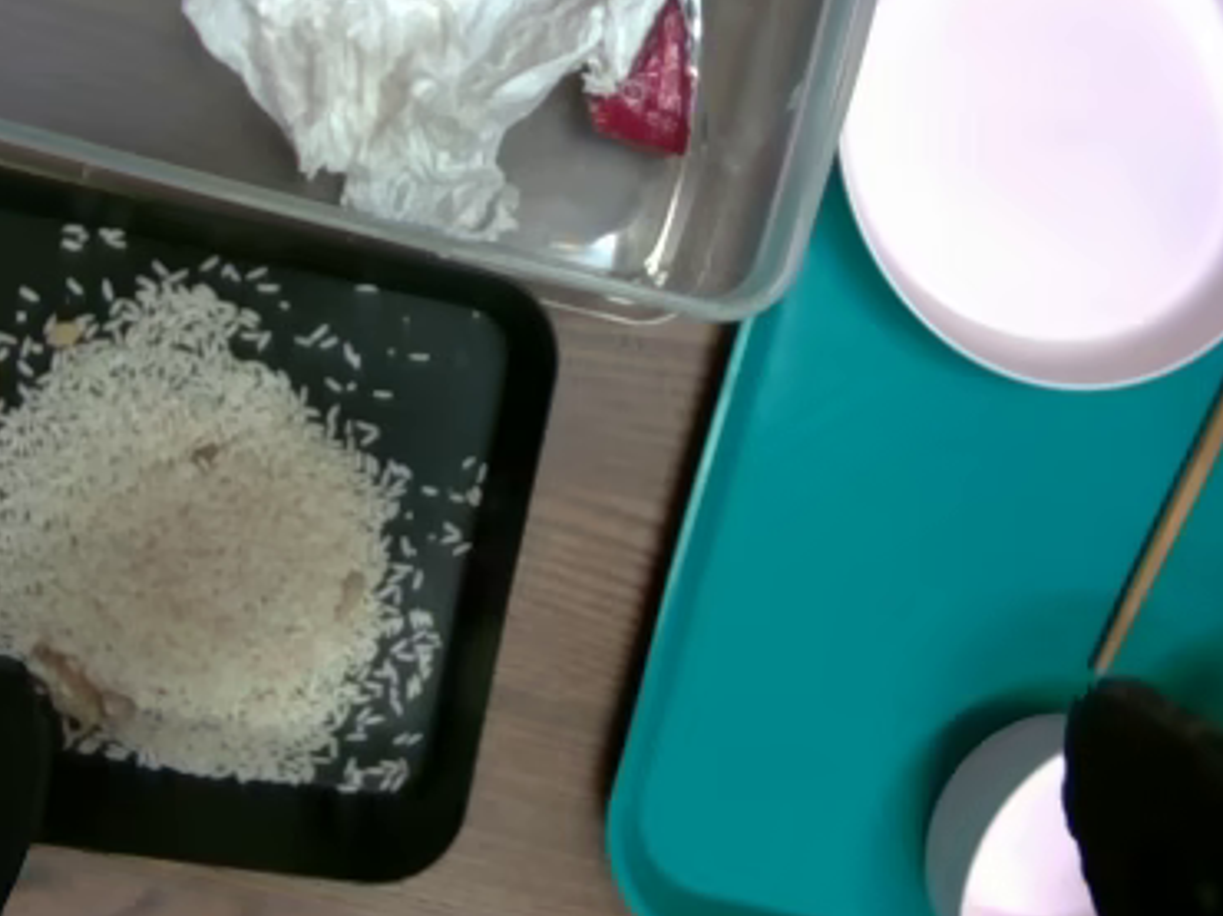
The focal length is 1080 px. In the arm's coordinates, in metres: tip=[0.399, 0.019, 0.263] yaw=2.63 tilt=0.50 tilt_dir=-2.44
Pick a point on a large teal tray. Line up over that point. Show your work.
Large teal tray: pixel (930, 497)
Going straight down, the gripper lands at: (407, 446)
Error right in the image ≈ 0.189 m
Error up in the image ≈ -0.020 m
Image right, in the arm's axes = (cos(yaw), sin(yaw)) = (cos(2.63), sin(2.63)) = (-0.872, 0.490)
Image up, in the arm's axes = (-sin(yaw), cos(yaw)) = (-0.490, -0.872)
Move = error right * image right + error up * image up = 0.189 * (-0.872, 0.490) + (-0.020) * (-0.490, -0.872) = (-0.155, 0.110) m
Goal = tip + move = (0.399, 0.019) + (-0.155, 0.110) = (0.244, 0.129) m
Length of the move = sqrt((-0.155)^2 + 0.110^2) = 0.190 m
Lined up before the move (within 0.02 m)? 0.190 >= 0.02, so no
